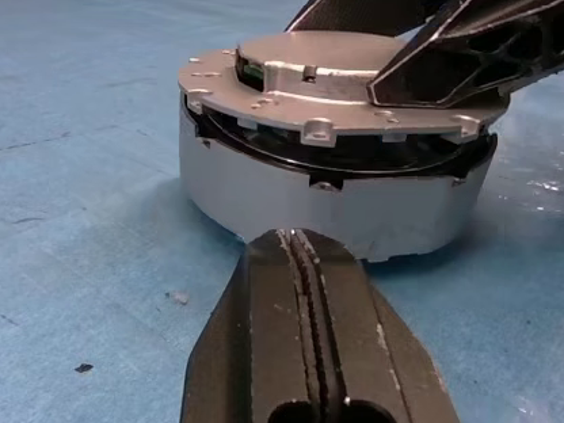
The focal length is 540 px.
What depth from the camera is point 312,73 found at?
0.424 ft

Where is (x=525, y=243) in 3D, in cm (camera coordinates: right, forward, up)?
(7.2, 16.4, -1.0)

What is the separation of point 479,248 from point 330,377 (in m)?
0.109

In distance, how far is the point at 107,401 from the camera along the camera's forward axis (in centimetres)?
10.3

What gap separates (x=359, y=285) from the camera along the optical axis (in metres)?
0.080

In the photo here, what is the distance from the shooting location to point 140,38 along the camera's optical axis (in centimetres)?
35.3

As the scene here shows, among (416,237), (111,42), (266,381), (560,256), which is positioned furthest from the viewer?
(111,42)

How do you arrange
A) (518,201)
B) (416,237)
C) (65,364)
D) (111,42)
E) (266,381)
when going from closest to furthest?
(266,381) → (65,364) → (416,237) → (518,201) → (111,42)

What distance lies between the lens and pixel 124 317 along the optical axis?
0.125m

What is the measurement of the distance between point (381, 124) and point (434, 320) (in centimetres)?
4.8

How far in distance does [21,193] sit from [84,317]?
0.069m

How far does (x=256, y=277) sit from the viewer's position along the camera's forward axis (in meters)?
0.077

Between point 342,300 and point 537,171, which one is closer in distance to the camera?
point 342,300

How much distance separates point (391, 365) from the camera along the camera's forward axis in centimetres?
6.7

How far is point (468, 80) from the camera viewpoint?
0.409ft

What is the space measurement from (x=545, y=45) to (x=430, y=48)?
0.080 ft

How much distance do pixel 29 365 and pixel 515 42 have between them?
12.5 centimetres

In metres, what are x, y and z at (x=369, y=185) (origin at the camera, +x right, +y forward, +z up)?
(0.020, 0.126, 0.006)

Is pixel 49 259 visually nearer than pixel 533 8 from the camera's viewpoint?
No

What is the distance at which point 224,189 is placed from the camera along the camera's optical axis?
5.42 inches

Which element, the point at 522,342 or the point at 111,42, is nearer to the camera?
the point at 522,342

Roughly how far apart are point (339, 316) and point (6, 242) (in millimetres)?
113

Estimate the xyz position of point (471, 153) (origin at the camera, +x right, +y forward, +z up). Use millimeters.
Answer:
(47, 136, 14)
